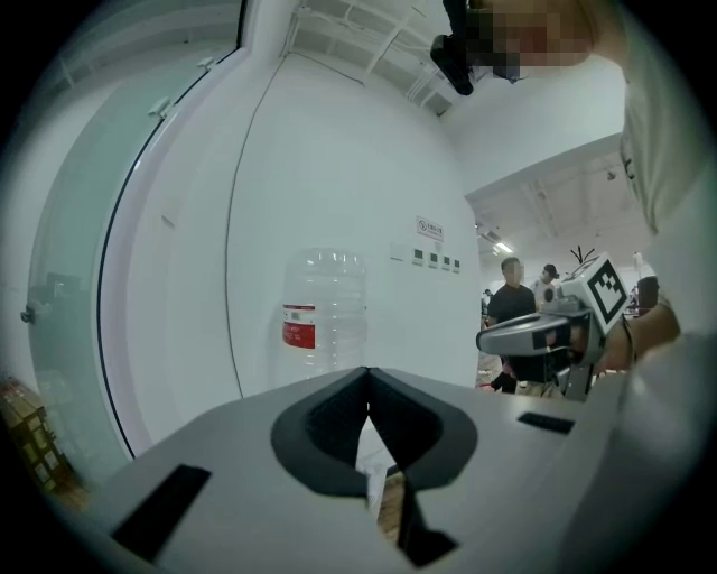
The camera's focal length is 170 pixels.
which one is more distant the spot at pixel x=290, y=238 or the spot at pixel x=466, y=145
the spot at pixel x=466, y=145
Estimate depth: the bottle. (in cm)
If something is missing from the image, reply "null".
approx. 39 cm
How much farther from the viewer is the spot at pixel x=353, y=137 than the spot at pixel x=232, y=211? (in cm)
approx. 27 cm
